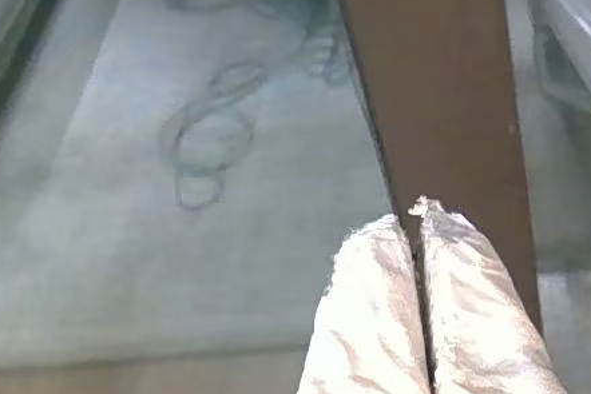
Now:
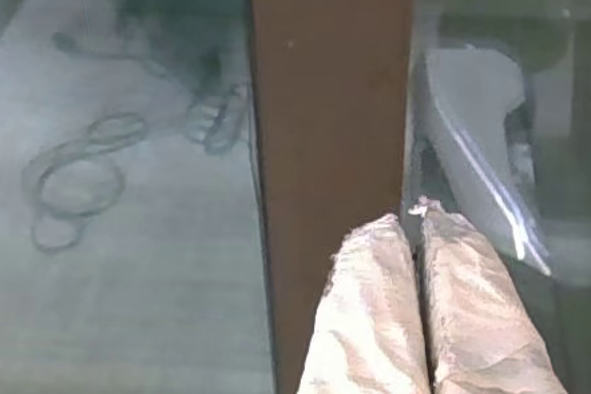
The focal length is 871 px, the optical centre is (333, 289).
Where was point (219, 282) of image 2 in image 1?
[361, 211]
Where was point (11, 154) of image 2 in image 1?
[143, 122]
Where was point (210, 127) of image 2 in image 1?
[327, 59]
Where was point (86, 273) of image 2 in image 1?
[232, 224]
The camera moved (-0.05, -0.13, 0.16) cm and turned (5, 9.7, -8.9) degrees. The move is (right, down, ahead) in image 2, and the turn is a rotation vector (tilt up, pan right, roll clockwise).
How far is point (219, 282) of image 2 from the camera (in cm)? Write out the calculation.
In image 1: (361, 211)
Lens distortion: small
With the camera's turn undone = (361, 211) rotated by (-5, -9.7, 8.9) degrees = (219, 281)
Disparity in y = 281 - 282 = -1 px, too small to triangulate
Depth by eye: about 60.0 cm
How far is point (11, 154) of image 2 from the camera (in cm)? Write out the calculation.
In image 1: (143, 122)
Lens distortion: small
With the camera's turn undone = (143, 122) rotated by (-5, -9.7, 8.9) degrees = (10, 153)
Disparity in x = 10 - 11 = -1 px, too small to triangulate
Depth by eye: about 52.5 cm
